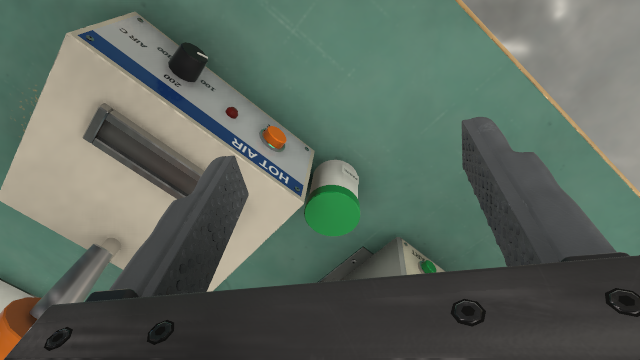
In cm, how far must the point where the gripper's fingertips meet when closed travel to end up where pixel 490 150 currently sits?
5.5

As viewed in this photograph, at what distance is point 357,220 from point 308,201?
53 mm

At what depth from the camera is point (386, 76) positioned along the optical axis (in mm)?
371

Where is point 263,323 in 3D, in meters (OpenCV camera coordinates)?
(-0.009, 0.023, 0.062)

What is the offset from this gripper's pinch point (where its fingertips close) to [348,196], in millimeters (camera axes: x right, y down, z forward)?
(17, 24, 214)

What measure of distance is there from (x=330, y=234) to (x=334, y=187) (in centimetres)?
5.3

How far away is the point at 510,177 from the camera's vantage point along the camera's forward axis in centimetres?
10.2

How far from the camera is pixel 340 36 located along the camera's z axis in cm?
35.5

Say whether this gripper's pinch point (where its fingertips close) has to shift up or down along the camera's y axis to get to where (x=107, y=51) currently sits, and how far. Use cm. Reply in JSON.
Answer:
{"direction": "up", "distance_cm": 9.0}

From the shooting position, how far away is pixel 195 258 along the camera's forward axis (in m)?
0.115

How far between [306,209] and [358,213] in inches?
2.02

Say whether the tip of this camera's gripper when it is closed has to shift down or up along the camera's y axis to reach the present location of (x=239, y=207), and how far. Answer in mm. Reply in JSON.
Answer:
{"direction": "down", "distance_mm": 19}

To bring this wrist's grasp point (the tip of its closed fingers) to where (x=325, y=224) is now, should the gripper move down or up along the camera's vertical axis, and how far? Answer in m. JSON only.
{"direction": "down", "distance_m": 0.053}

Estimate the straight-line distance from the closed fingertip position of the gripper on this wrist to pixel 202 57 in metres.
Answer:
0.235

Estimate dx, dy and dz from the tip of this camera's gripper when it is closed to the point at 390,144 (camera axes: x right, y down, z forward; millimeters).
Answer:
(65, -30, 257)

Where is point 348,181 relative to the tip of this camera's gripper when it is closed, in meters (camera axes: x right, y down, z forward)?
(0.019, 0.010, 0.241)

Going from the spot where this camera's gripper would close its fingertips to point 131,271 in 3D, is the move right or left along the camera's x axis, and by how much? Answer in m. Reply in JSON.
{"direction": "left", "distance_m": 0.061}

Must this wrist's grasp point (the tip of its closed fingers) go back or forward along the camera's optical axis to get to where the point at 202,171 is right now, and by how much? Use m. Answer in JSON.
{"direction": "forward", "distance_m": 0.171}

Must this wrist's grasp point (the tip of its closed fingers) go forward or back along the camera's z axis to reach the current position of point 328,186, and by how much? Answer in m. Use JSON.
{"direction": "forward", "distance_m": 0.221}

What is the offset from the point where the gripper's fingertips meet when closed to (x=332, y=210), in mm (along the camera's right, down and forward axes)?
(2, 38, 223)
